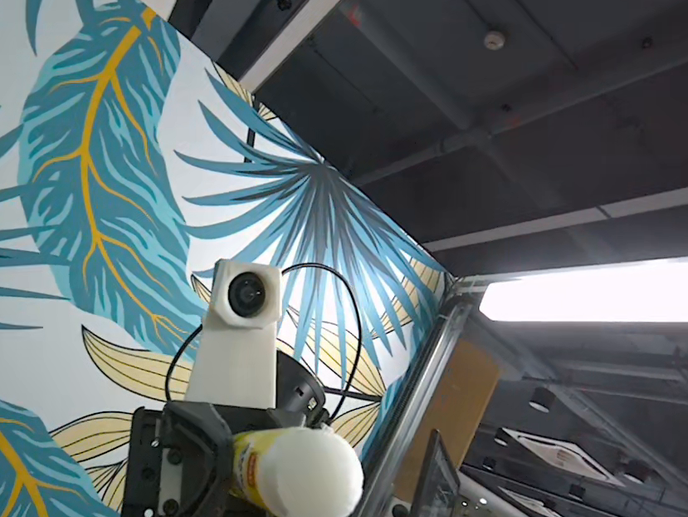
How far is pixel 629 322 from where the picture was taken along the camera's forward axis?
2.258ft

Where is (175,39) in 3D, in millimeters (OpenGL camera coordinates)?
(-222, 260, -730)

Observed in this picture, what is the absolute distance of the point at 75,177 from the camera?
650 millimetres

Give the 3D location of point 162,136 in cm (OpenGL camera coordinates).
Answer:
(-23.6, 14.3, -70.8)

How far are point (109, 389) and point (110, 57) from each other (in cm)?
38.5

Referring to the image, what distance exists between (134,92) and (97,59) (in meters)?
0.055

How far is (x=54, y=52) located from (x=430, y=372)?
0.666 metres

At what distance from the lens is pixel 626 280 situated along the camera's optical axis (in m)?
0.702

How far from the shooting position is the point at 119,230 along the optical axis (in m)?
0.671

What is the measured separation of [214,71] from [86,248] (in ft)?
0.908

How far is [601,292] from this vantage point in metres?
0.724

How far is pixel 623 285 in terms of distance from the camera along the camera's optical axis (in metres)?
0.706

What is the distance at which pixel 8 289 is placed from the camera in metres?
0.600

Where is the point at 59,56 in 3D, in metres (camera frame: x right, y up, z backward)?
(-0.345, 0.226, -0.656)

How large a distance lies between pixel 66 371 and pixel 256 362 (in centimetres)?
46.4

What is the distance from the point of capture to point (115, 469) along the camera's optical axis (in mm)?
649

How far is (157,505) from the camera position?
0.231 meters

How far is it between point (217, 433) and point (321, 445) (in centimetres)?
8.0
